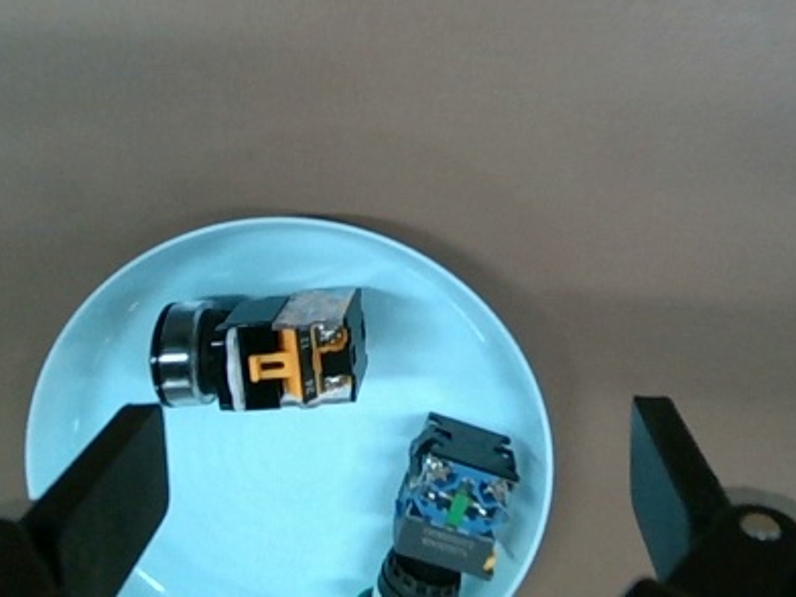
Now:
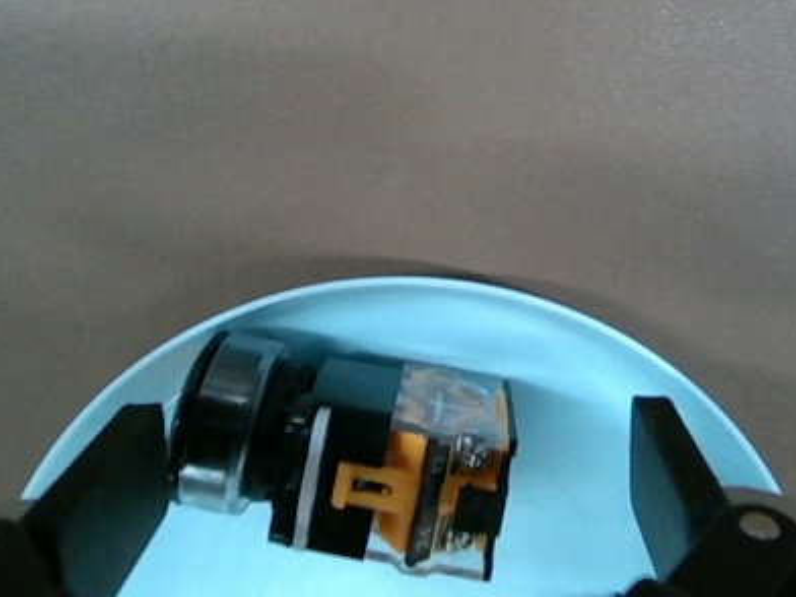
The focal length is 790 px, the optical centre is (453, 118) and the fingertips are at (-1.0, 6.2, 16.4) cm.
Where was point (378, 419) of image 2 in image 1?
[264, 326]
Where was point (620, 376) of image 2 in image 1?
[426, 280]
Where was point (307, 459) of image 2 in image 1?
[228, 358]
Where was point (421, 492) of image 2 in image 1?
[300, 361]
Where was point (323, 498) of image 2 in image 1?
[246, 379]
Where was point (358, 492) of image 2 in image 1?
[265, 370]
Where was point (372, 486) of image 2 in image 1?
[272, 365]
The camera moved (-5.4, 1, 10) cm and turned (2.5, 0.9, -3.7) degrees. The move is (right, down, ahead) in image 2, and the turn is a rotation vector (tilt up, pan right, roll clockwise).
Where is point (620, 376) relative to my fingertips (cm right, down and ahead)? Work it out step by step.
In image 1: (426, 280)
Lens distortion: small
Corrected for the turn = (426, 280) rotated by (-2.5, -0.9, 3.7) degrees = (402, 314)
Shift in x = 402 - 620 = -218 px
Pixels from centre = 402 - 453 = -51 px
Depth = (focal length × move right - pixels from centre × move ahead) / shift = (790 × (-5.4) - (-51) × 10) / (-218) = (-4266 - (-510)) / (-218) = -3756 / (-218) = 17.2 cm
Right of the camera = (x - centre x) × depth / focal length = (620 - 453) × 17.2 / 790 = 3.6 cm
Down from the camera = (y - centre y) × depth / focal length = (376 - 118) × 17.2 / 790 = 5.6 cm
From the fingertips = (right, down, depth) - fingertips = (3.6, 5.6, 17.2) - (-1.0, 6.2, 16.4) = (4.6, -0.6, 0.8) cm
Between the fingers? maybe
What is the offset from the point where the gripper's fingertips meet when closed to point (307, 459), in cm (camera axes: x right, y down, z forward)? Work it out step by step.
In image 1: (228, 358)
Lens distortion: small
Corrected for the turn = (228, 358) rotated by (-2.5, -0.9, 3.7) degrees = (195, 382)
Shift in x = 195 - 307 = -112 px
Pixels from centre = 195 - 453 = -258 px
Depth = (focal length × move right - pixels from centre × move ahead) / shift = (790 × (-5.4) - (-258) × 10) / (-112) = (-4266 - (-2580)) / (-112) = -1686 / (-112) = 15.1 cm
Right of the camera = (x - centre x) × depth / focal length = (307 - 453) × 15.1 / 790 = -2.8 cm
Down from the camera = (y - centre y) × depth / focal length = (459 - 118) × 15.1 / 790 = 6.5 cm
From the fingertips = (right, down, depth) - fingertips = (-2.8, 6.5, 15.1) - (-1.0, 6.2, 16.4) = (-1.8, 0.3, -1.3) cm
Between the fingers? yes
